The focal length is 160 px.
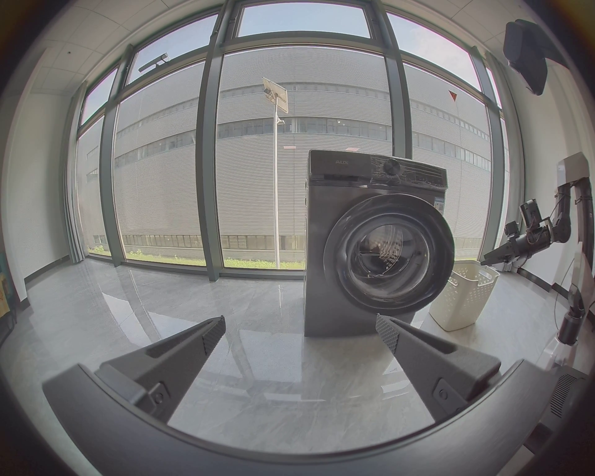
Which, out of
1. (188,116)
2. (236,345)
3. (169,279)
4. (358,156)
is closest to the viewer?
(358,156)

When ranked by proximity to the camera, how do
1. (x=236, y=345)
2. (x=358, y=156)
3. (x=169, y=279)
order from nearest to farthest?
(x=358, y=156), (x=236, y=345), (x=169, y=279)

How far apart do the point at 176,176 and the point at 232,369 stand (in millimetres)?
1436

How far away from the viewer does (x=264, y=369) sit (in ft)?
1.796

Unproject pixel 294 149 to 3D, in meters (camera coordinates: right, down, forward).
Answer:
(-0.015, -0.638, 1.069)

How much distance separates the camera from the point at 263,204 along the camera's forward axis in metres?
1.185

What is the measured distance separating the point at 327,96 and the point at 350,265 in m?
1.210

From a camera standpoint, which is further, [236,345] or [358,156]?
[236,345]

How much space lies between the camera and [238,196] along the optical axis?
3.847 feet

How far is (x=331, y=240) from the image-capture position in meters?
0.551

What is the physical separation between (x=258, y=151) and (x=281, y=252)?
79.2cm

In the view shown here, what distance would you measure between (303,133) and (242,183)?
1.913 feet

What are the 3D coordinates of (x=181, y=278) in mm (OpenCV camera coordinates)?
(-1017, 358, 1214)

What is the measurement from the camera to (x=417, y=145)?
921mm

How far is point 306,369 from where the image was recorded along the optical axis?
0.553m

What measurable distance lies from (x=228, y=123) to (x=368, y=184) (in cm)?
115.6

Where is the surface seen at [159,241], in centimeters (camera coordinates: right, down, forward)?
(-136.2, 3.9, 130.0)

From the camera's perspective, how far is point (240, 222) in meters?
1.228

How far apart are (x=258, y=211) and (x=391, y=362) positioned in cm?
123.3

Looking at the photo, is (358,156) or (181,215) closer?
(358,156)

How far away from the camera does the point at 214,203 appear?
1.163 metres

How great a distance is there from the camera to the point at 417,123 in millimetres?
876

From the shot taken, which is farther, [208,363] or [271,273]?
[271,273]
